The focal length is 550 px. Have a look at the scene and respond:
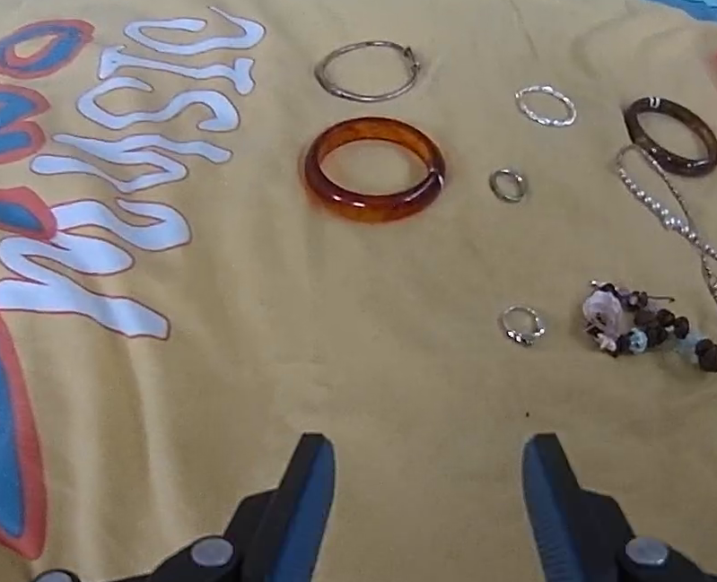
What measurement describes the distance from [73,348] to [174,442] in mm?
64

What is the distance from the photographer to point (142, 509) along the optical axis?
182 millimetres

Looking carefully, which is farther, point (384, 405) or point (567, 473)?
point (384, 405)

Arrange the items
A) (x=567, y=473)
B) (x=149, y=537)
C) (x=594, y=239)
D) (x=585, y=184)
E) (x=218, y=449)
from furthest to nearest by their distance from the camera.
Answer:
1. (x=585, y=184)
2. (x=594, y=239)
3. (x=218, y=449)
4. (x=149, y=537)
5. (x=567, y=473)

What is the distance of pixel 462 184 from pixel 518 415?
0.444 ft

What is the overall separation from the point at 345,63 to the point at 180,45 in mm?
121

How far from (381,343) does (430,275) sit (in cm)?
4.4

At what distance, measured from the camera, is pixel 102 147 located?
290 millimetres

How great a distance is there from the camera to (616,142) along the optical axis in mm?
322

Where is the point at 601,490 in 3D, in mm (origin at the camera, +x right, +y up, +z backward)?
(96, -81, -196)

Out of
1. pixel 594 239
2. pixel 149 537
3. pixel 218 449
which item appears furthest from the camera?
pixel 594 239

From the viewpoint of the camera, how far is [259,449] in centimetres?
20.1

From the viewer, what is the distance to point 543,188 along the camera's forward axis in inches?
11.55

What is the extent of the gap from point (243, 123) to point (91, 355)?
0.543ft

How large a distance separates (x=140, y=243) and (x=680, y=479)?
26.6 cm

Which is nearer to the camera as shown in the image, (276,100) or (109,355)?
(109,355)

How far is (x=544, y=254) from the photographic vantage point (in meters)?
0.266

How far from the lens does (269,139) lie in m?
0.304

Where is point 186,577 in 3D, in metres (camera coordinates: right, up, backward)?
(-0.027, -0.042, -0.072)

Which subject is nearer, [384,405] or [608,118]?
[384,405]

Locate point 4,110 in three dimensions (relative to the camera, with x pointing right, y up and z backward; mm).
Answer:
(-252, 125, -313)

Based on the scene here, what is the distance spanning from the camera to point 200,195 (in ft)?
0.891

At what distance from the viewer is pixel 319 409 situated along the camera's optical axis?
212mm
